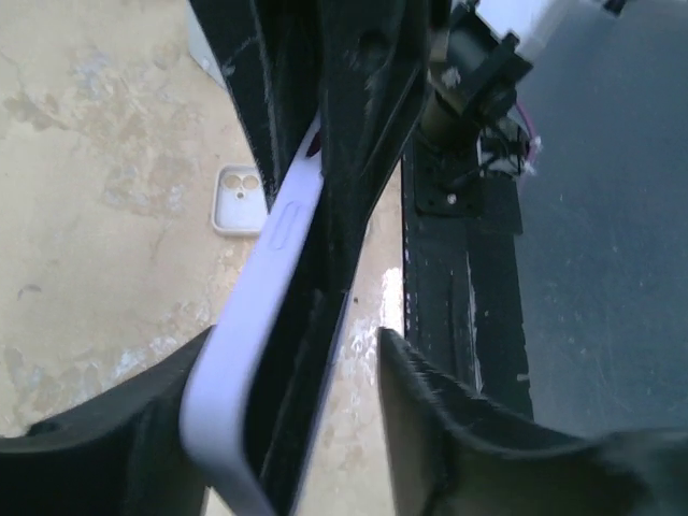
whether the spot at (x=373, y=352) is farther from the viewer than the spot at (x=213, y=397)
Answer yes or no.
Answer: Yes.
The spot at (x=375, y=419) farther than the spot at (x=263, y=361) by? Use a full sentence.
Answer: Taking the spot at (x=263, y=361) as the reference, the spot at (x=375, y=419) is farther away by 29.8 centimeters.
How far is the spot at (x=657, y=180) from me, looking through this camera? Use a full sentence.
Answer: The photo places the spot at (x=657, y=180) at a depth of 53.2 centimeters.
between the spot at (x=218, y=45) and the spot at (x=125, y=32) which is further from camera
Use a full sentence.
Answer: In this photo, of the spot at (x=218, y=45) and the spot at (x=125, y=32), the more distant one is the spot at (x=125, y=32).
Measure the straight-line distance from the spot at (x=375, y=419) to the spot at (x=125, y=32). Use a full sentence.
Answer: A string stretched from the spot at (x=375, y=419) to the spot at (x=125, y=32) would measure 49.6 centimeters.
